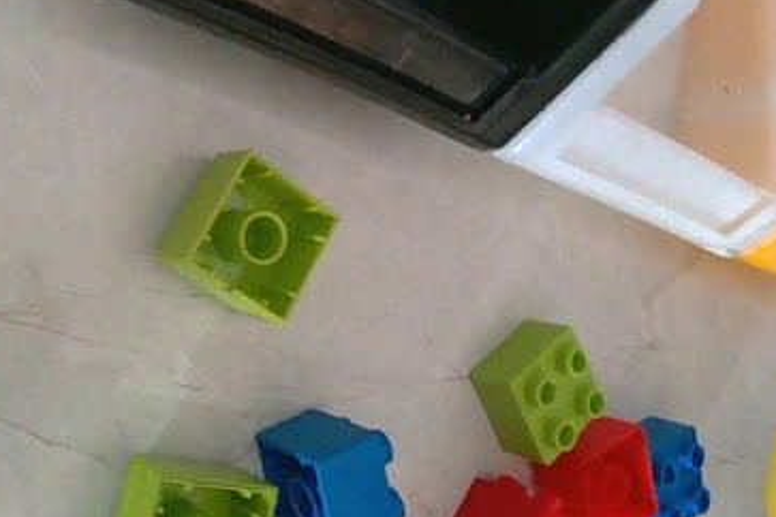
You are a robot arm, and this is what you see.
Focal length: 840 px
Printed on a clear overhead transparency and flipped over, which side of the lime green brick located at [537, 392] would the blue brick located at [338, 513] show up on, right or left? right
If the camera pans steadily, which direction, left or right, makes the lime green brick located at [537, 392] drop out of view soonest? left
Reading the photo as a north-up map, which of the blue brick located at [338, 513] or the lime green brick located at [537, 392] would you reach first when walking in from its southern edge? the blue brick
